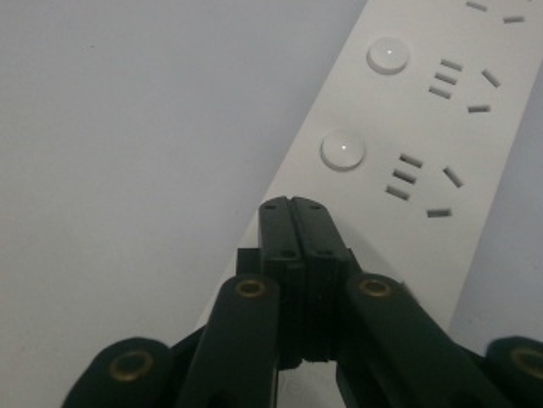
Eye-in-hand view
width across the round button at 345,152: 1.4 cm
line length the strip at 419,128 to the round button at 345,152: 2.8 cm
